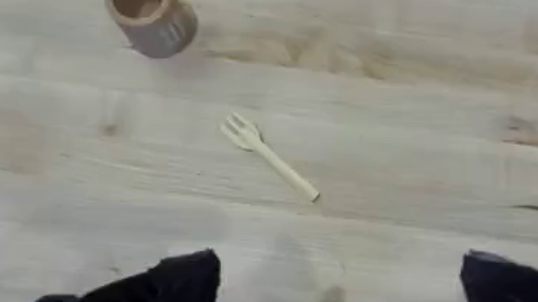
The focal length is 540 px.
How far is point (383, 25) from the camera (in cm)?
51.7
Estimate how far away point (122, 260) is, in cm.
47.9
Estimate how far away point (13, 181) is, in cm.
49.0
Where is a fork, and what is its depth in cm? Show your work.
Location: (271, 155)
Edge pixels: (226, 119), (319, 191)
Size in the image = √((319 − 226)² + (191 − 119)²) = 118 px
Actual size ≈ 11.1 cm
Distance from the camera = focal length × actual size ÷ size in the image = 540 × 11.1 ÷ 118 = 50.8 cm
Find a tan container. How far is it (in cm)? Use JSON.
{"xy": [151, 12], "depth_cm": 49.3}
